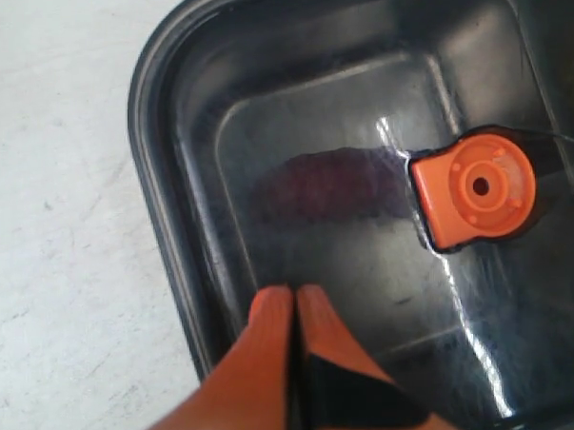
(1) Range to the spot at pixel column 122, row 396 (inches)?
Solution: 7.5 in
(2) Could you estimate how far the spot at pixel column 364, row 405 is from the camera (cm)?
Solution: 6.9 cm
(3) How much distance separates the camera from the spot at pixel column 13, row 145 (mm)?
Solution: 189 mm
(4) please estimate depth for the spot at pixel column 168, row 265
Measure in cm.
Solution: 12.9 cm
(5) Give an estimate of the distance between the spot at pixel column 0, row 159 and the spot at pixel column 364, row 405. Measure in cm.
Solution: 18.0 cm
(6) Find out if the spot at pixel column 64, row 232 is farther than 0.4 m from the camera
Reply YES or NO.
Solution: NO
